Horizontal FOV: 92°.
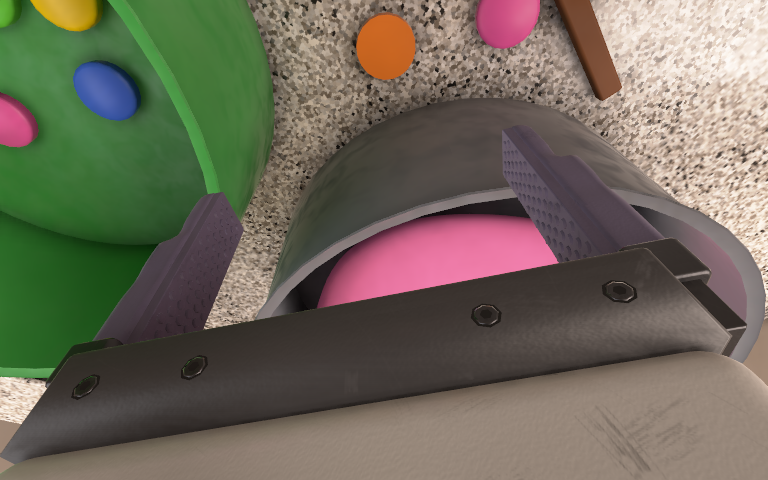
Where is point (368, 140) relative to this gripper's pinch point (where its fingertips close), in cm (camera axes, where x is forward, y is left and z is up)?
(29.0, 1.0, 9.5)

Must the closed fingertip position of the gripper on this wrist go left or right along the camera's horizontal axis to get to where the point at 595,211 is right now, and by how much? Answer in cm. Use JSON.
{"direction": "right", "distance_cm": 6.0}

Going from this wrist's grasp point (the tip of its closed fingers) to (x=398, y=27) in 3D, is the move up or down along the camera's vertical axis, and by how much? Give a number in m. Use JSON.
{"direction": "up", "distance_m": 0.199}

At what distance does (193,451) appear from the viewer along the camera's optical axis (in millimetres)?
52

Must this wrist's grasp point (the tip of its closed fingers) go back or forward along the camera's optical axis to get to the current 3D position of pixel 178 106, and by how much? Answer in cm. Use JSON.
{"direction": "forward", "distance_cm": 8.3}

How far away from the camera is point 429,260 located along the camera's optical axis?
430mm

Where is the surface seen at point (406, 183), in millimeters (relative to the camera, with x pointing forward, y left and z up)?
(328, -20, 50)

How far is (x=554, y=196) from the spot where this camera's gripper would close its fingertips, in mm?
74

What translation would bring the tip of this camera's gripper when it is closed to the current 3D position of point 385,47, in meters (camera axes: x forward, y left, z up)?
(0.251, -0.010, 0.184)

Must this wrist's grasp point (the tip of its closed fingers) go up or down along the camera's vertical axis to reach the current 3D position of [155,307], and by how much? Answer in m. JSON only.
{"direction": "down", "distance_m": 0.042}

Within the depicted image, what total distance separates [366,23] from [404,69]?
0.06 meters

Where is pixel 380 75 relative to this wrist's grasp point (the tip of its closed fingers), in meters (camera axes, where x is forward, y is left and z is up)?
(0.269, -0.004, 0.162)

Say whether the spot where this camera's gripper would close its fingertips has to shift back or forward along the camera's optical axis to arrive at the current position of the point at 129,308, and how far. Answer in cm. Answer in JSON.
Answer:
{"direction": "back", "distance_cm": 4.9}

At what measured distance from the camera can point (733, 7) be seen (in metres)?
0.40

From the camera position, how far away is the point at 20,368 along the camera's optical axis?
0.41 metres

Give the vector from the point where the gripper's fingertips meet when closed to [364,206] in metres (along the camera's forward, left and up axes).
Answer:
(0.182, 0.009, 0.007)

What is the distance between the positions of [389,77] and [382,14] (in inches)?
2.43

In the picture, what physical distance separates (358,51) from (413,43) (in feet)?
0.20

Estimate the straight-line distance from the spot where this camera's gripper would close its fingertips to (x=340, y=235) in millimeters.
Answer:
174

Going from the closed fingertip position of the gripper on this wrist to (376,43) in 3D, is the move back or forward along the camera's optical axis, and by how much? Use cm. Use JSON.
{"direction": "forward", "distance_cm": 24.8}
